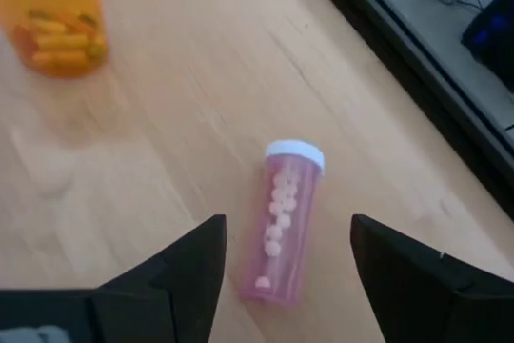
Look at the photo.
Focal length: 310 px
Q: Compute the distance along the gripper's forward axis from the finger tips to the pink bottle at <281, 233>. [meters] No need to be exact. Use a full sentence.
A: Measured along the approach axis, the fingertips are short of the pink bottle at <281, 233> by 0.02m.
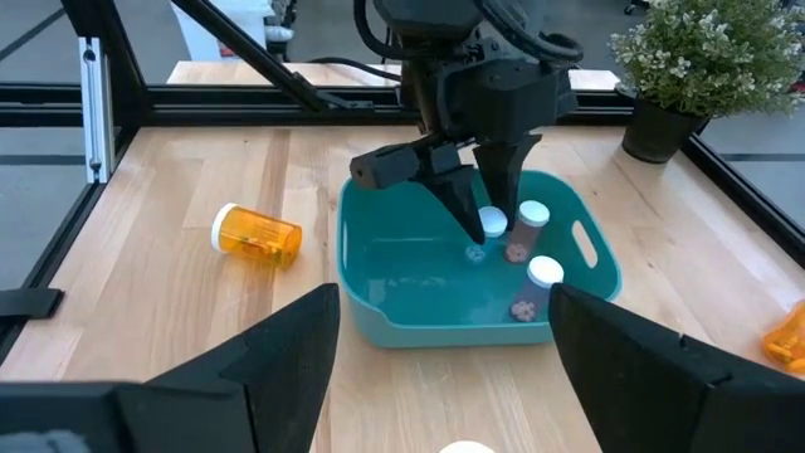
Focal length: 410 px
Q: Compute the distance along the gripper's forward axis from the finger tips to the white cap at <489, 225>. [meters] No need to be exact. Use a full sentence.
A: Measured along the approach axis, the fingertips are short of the white cap at <489, 225> by 0.21m.
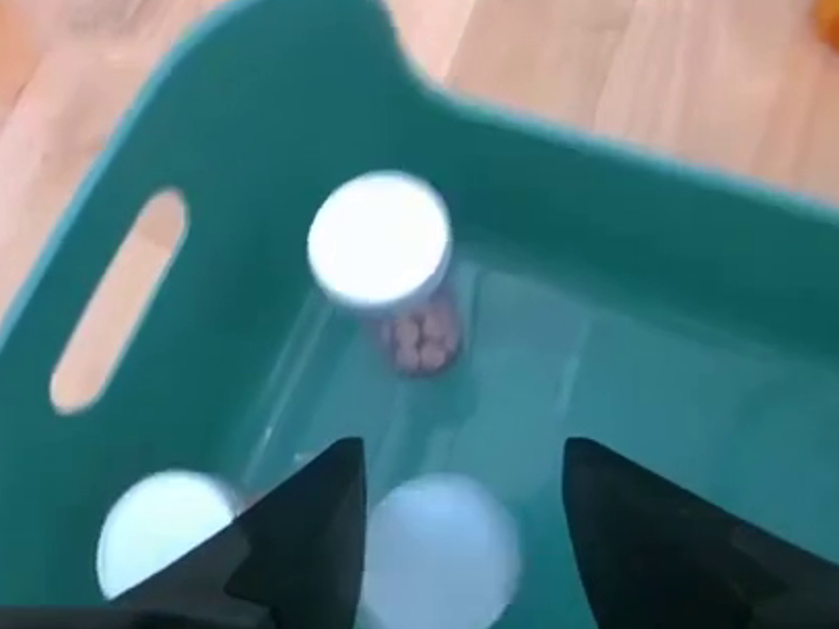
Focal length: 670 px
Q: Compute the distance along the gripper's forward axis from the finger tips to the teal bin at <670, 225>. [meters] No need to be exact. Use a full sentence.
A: Measured along the approach axis, the fingertips are short of the teal bin at <670, 225> by 0.05m.
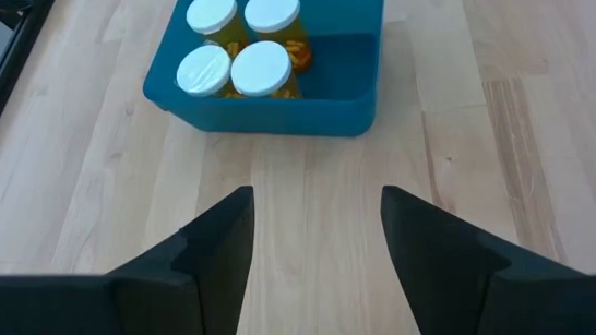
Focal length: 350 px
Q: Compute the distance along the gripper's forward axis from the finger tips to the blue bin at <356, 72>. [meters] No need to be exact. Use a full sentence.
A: Measured along the approach axis, the fingertips are short of the blue bin at <356, 72> by 0.21m.
